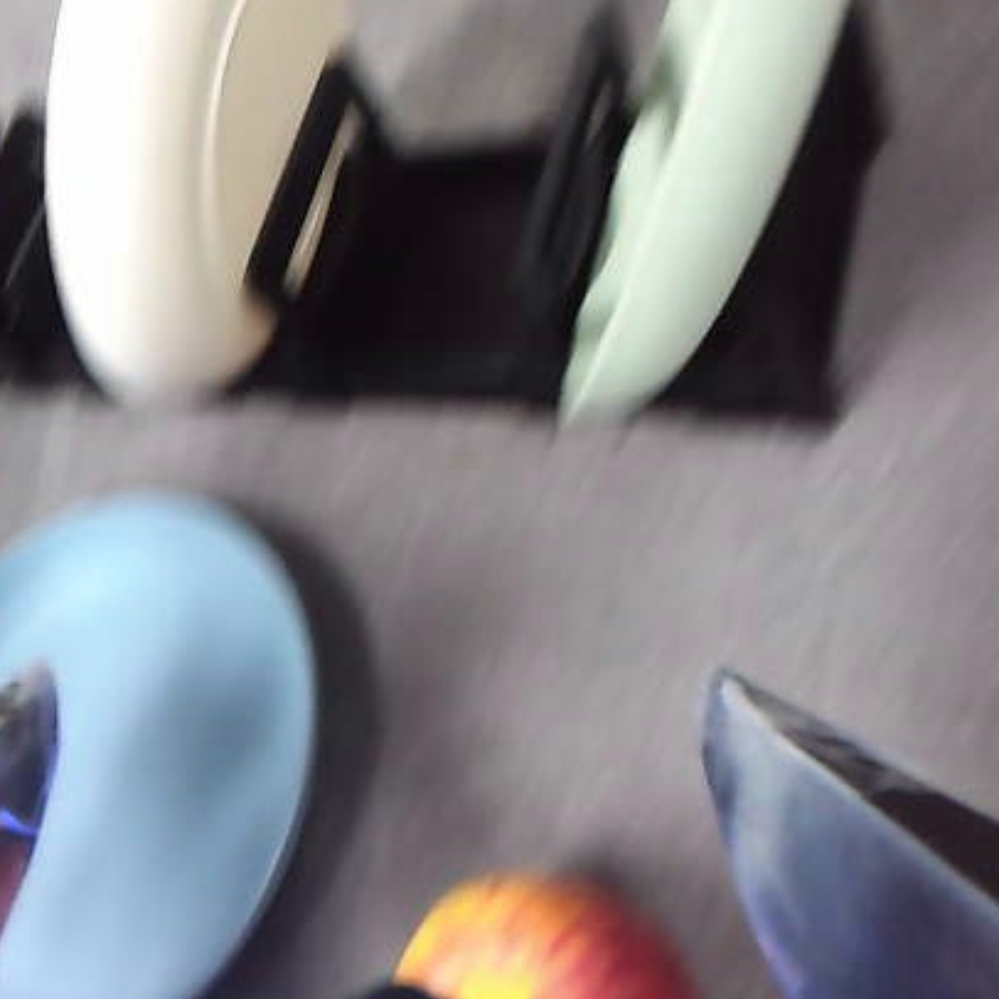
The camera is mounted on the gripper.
Test item: indicate whether the blue plate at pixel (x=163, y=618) is located left or right of the gripper.
left

Test item: indicate whether the apple is located left or right of the gripper.
right

Determine, in the wrist camera frame, whether the TCP must shift up or down to point straight at the apple.
down

